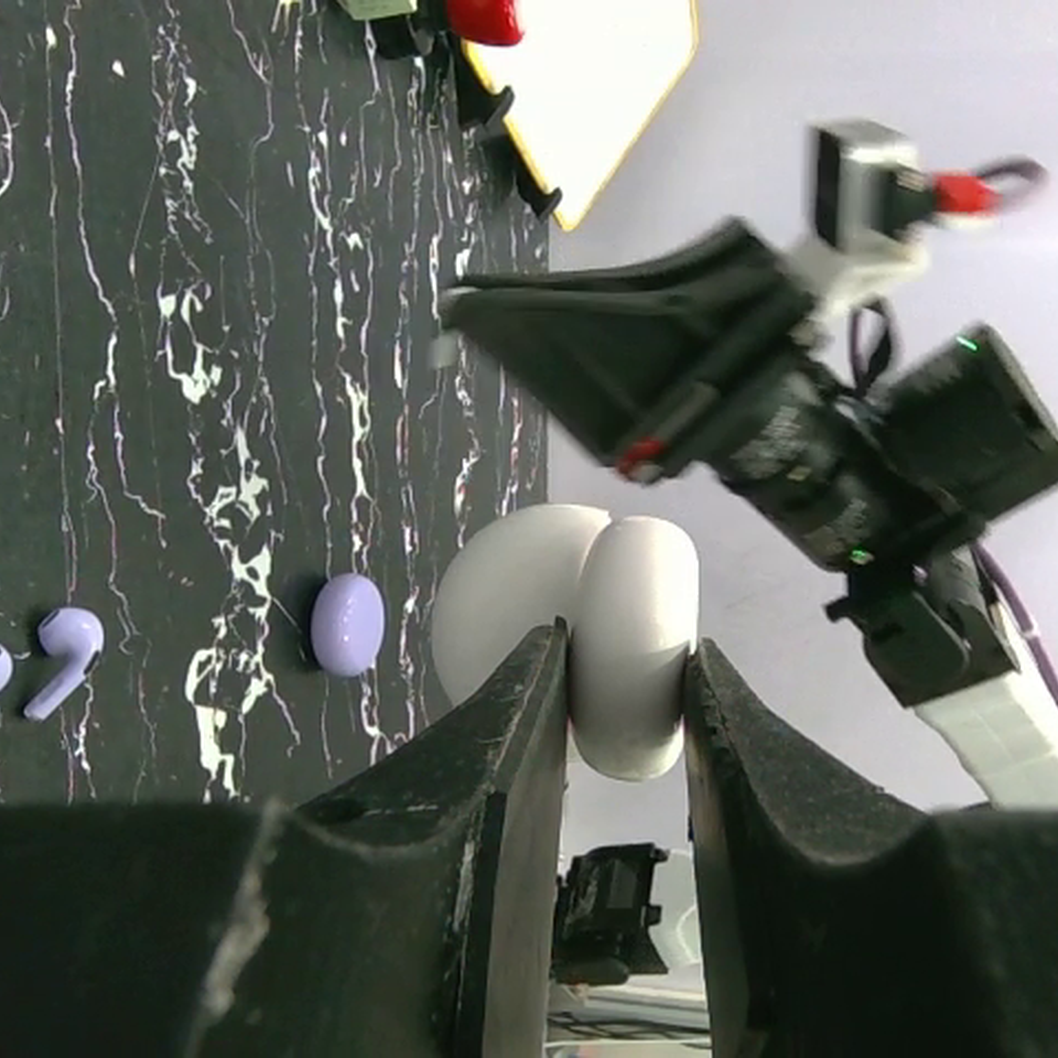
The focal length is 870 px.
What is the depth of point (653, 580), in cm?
14.2
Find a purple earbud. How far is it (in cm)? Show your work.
Pixel: (69, 638)
Edge pixels: (59, 706), (75, 608)
Span in pixels = sqrt((75 - 59)^2 + (706 - 608)^2) = 99 px
Actual span ≈ 2.9 cm
Depth = focal length * actual span / span in pixels = 870 * 2.9 / 99 = 25.5 cm
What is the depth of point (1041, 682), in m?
0.425
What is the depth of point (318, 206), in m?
0.402
